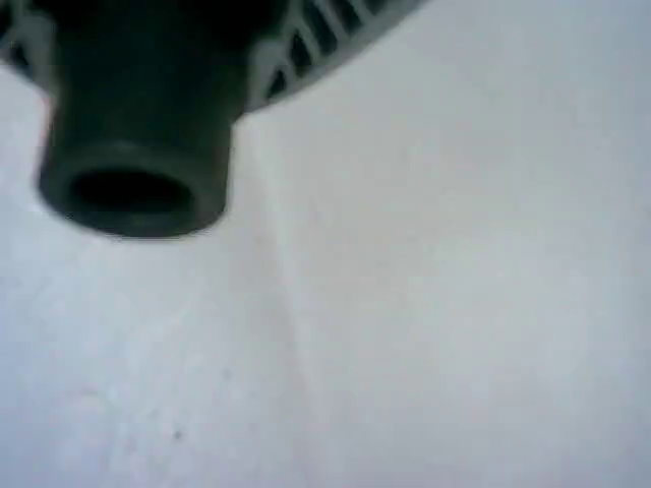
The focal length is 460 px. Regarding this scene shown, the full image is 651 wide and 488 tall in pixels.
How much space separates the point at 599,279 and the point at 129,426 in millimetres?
242

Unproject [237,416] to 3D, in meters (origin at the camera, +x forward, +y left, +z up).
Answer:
(0.231, 0.050, -0.087)

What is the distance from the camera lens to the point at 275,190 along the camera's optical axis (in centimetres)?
23.3

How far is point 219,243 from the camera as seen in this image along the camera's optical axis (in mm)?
239

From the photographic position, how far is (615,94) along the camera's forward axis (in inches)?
7.86

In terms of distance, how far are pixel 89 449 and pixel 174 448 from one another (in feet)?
0.170

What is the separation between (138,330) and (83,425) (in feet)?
0.202

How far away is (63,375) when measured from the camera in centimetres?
25.5

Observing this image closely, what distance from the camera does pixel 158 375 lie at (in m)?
0.242

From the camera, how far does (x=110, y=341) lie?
0.250m

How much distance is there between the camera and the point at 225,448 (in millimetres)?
232

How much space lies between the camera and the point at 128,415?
0.245 m

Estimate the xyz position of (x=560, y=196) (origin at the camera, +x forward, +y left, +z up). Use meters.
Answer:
(0.203, -0.098, 0.021)

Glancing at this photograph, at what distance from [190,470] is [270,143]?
0.564 ft
